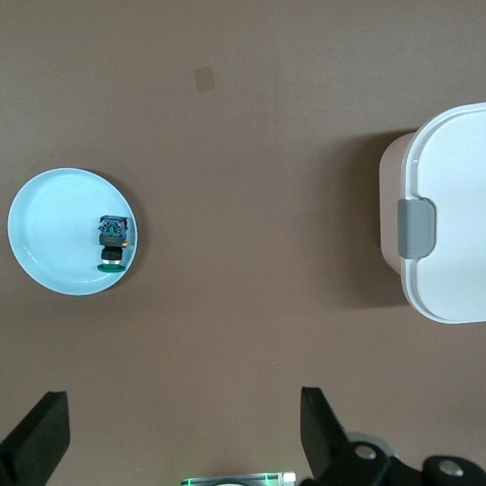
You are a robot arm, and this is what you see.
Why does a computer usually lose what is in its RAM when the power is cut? RAM is usually volatile memory, so it needs constant power to hold its data.
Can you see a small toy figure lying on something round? Yes
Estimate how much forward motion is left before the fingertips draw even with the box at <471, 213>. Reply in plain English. 24.8 cm.
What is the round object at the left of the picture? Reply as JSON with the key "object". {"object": "plate"}
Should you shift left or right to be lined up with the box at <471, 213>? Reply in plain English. That's right.
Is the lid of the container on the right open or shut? Shut
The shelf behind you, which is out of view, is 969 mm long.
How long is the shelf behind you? 969 mm
